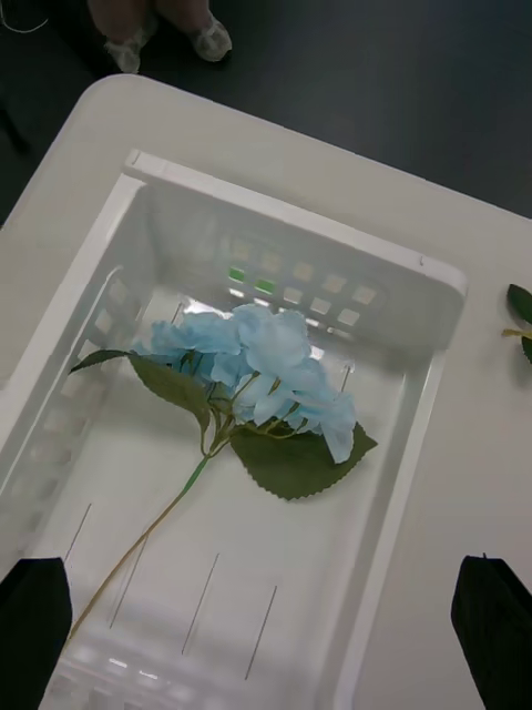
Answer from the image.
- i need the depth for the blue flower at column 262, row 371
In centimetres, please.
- 29.3 cm.
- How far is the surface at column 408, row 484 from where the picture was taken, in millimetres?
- 333 mm.
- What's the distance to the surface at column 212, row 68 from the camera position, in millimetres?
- 1394 mm.
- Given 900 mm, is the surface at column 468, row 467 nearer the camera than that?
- Yes.
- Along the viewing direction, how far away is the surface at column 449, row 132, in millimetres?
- 1383 mm.
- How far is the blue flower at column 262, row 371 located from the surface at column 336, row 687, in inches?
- 8.8 in.
